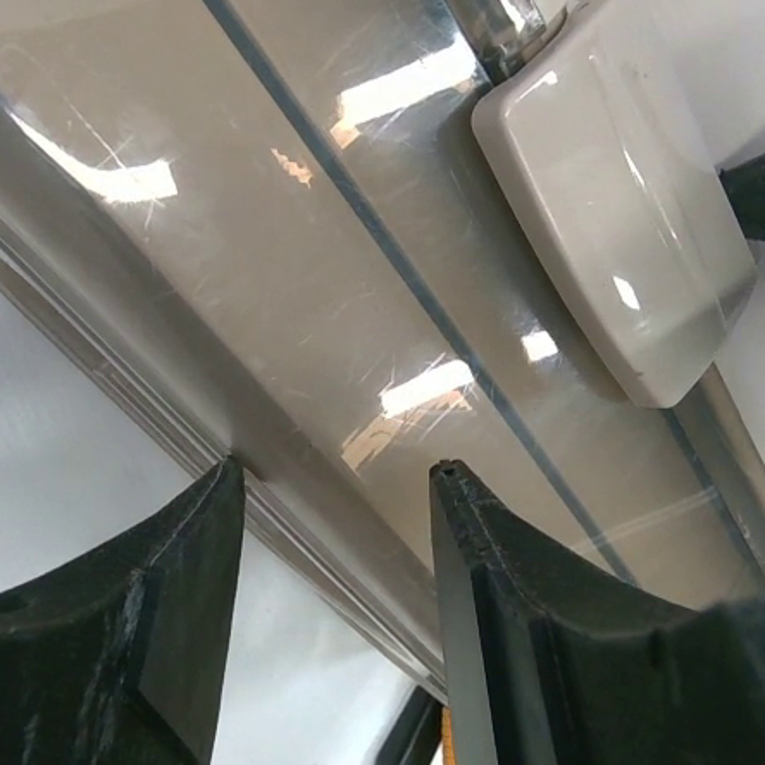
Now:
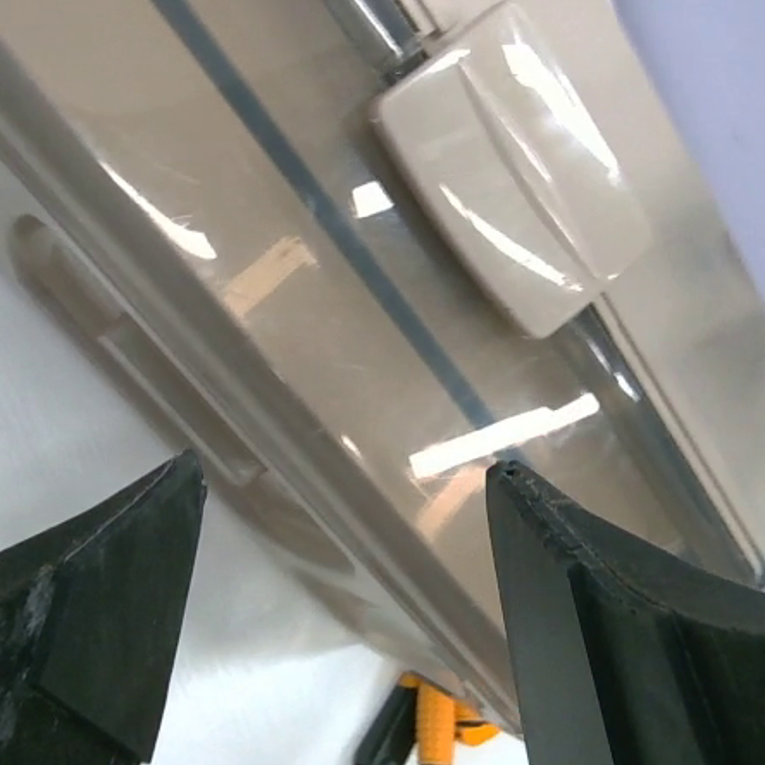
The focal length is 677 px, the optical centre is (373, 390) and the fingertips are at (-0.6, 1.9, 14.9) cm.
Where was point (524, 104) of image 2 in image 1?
[654, 119]
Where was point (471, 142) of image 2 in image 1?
[604, 165]
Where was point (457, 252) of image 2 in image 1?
[576, 301]
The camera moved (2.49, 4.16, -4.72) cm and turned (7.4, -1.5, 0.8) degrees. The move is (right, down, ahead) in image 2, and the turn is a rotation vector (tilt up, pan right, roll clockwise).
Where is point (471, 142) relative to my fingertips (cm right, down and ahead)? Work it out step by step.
Same point in image 1: (604, 165)
Lens distortion: small
Corrected for the turn = (604, 165) rotated by (-7.4, 1.5, -0.8) degrees = (613, 254)
Shift in x = 613 - 471 = 142 px
Pixels from centre = 613 - 373 = 240 px
Depth = (focal length * move right - pixels from centre * move ahead) / shift = (677 * 2.49 - 240 * (-4.72)) / 142 = (1685.73 - (-1132.8)) / 142 = 2818.53 / 142 = 19.8 cm
Right of the camera = (x - centre x) * depth / focal length = (471 - 373) * 19.8 / 677 = 2.9 cm
Down from the camera = (y - centre y) * depth / focal length = (142 - 390) * 19.8 / 677 = -7.3 cm
From the fingertips = (right, down, depth) - fingertips = (2.9, -7.3, 19.8) - (-0.6, 1.9, 14.9) = (3.5, -9.2, 4.9) cm
Between the fingers? no
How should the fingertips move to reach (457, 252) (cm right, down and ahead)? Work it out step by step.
Same point in image 1: (576, 301)
Lens distortion: small
Corrected for the turn = (576, 301) rotated by (-7.4, 1.5, -0.8) degrees = (593, 386)
Shift in x = 593 - 457 = 136 px
Pixels from centre = 593 - 373 = 220 px
Depth = (focal length * move right - pixels from centre * move ahead) / shift = (677 * 2.49 - 220 * (-4.72)) / 136 = (1685.73 - (-1038.4)) / 136 = 2724.13 / 136 = 20.0 cm
Right of the camera = (x - centre x) * depth / focal length = (457 - 373) * 20.0 / 677 = 2.5 cm
Down from the camera = (y - centre y) * depth / focal length = (252 - 390) * 20.0 / 677 = -4.1 cm
From the fingertips = (right, down, depth) - fingertips = (2.5, -4.1, 20.0) - (-0.6, 1.9, 14.9) = (3.1, -6.0, 5.1) cm
Between the fingers? no
